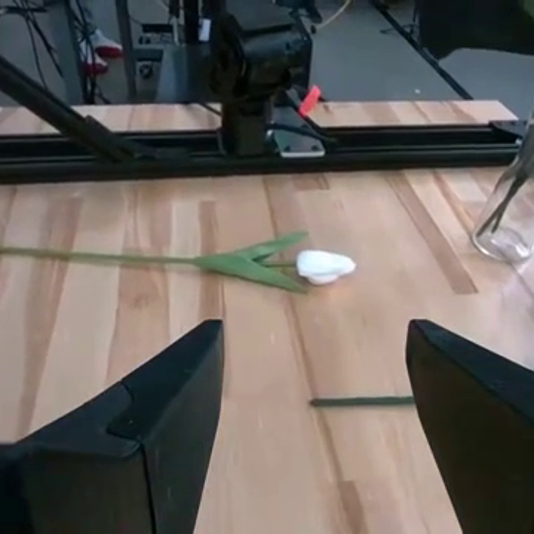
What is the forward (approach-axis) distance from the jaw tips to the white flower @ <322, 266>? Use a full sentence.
The white flower @ <322, 266> lies ahead of the gripper tips, along the gripper axis, by 27.7 centimetres.

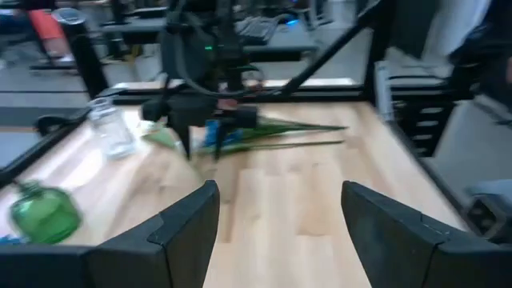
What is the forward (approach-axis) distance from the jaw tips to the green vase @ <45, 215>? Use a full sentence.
The green vase @ <45, 215> lies ahead of the gripper tips, along the gripper axis, by 18.4 centimetres.

